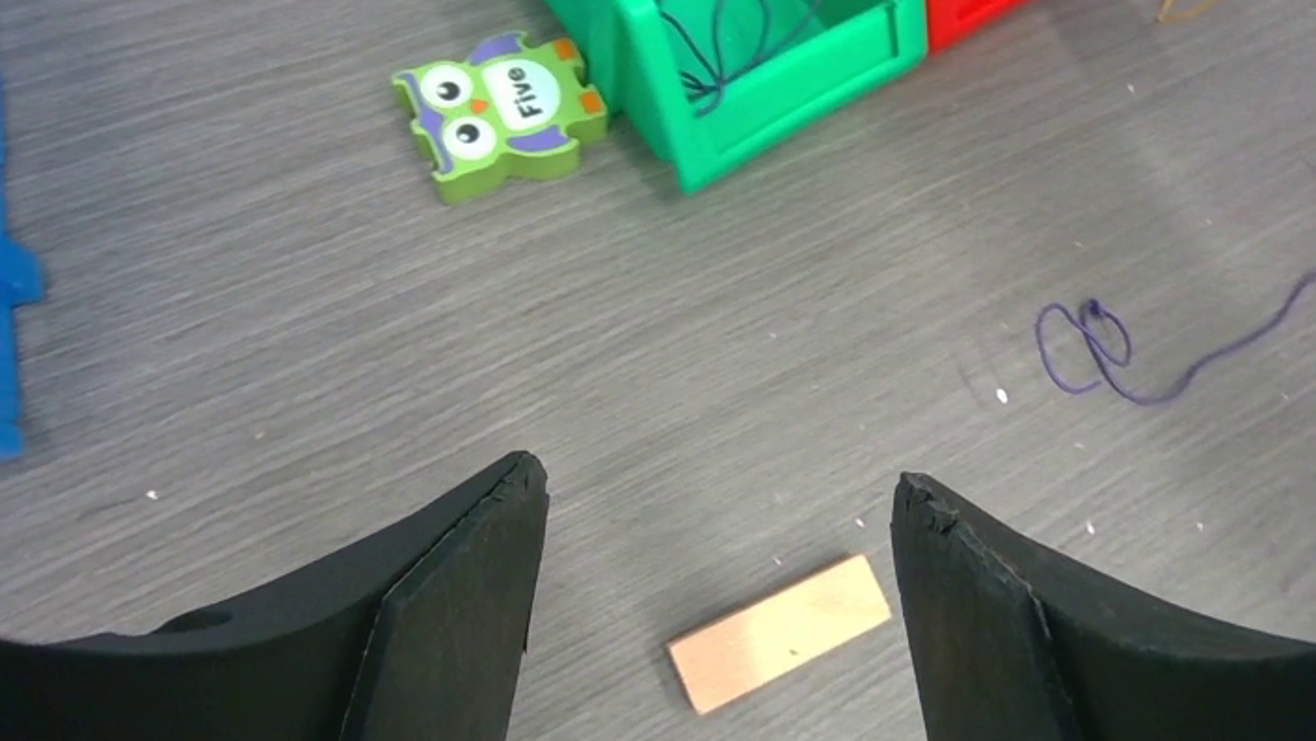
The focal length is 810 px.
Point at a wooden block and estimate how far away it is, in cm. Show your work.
Pixel: (823, 611)
Opposite edges: (682, 680), (879, 586)
Apparent size = √((879 - 682)² + (680 - 586)²) = 218 px
Actual size ≈ 7.4 cm
Depth = focal length · actual size / apparent size = 810 · 7.4 / 218 = 27.5 cm
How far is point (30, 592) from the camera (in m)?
0.247
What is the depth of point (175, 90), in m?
0.296
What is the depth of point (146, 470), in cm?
26.2
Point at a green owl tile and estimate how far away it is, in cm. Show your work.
Pixel: (505, 108)
Opposite edges: (419, 147), (584, 85)
Apparent size = √((584 - 419)² + (147 - 85)²) = 176 px
Actual size ≈ 6.6 cm
Depth = focal length · actual size / apparent size = 810 · 6.6 / 176 = 30.4 cm
